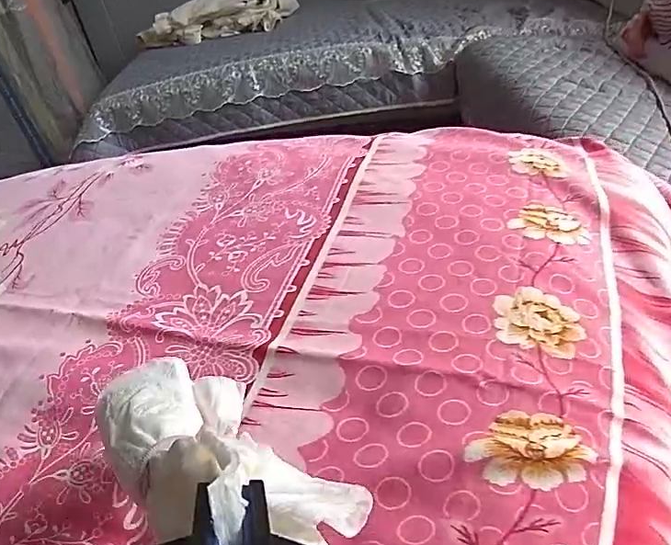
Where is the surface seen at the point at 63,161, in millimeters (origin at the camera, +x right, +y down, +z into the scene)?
(-949, -426, 1839)

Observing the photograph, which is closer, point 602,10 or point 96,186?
point 96,186

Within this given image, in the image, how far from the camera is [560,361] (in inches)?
10.34

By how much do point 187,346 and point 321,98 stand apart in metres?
1.087

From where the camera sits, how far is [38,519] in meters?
0.240

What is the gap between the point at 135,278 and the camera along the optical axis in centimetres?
39.1

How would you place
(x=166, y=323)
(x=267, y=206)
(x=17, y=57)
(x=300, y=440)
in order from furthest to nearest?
(x=17, y=57) > (x=267, y=206) > (x=166, y=323) > (x=300, y=440)

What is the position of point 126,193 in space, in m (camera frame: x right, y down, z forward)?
(-0.190, -0.077, 0.496)

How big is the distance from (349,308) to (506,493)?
14.3 cm

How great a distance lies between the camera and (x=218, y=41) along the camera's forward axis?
160.0 centimetres

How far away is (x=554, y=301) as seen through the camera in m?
0.294

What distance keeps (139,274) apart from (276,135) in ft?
3.360

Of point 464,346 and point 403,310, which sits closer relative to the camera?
point 464,346

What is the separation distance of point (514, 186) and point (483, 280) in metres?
0.109

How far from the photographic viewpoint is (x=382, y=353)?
0.286 m

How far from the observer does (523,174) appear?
1.301ft

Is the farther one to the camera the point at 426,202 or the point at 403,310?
the point at 426,202

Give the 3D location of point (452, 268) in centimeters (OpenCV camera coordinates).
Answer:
(6.9, -0.3, 32.7)

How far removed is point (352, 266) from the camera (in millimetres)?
347

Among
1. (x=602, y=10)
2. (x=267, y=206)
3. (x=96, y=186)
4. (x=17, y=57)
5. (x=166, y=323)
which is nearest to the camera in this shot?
(x=166, y=323)

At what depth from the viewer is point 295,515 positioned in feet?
0.427

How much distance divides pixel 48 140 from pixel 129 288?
1.718m

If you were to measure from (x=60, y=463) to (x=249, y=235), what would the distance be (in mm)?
204
